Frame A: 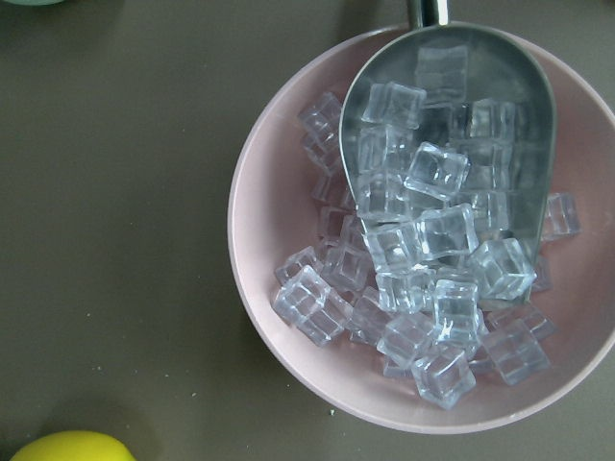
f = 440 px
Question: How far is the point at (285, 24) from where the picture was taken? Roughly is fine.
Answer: The point at (285, 24) sits about 327 millimetres away.

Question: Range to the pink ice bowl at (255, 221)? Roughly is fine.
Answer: It's 245 millimetres away.

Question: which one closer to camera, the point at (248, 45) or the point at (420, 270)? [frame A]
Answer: The point at (420, 270) is nearer.

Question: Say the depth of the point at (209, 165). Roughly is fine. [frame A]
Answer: Around 326 millimetres.

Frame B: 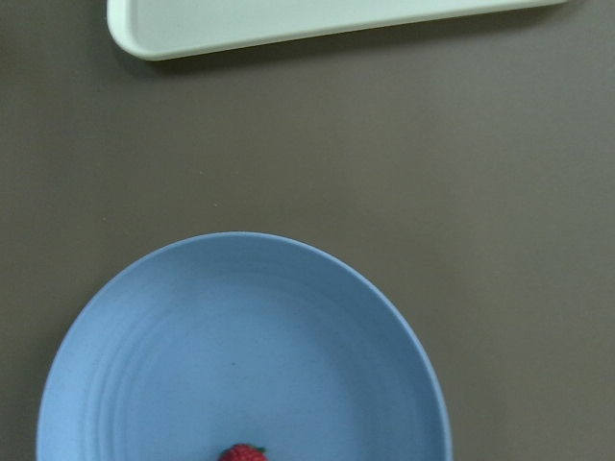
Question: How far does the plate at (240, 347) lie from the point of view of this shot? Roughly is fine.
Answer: About 257 millimetres from the camera.

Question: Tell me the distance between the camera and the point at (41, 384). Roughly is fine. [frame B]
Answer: About 279 millimetres.

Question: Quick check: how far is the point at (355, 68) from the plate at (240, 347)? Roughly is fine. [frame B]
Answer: It's about 179 millimetres.

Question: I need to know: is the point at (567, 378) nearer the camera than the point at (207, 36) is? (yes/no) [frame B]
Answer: Yes.

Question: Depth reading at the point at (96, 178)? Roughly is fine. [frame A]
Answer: Looks like 334 millimetres.

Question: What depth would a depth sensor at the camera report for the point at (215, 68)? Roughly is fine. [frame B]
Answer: It's 285 millimetres away.

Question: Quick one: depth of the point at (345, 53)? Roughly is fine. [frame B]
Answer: The camera is 271 millimetres from the point at (345, 53).

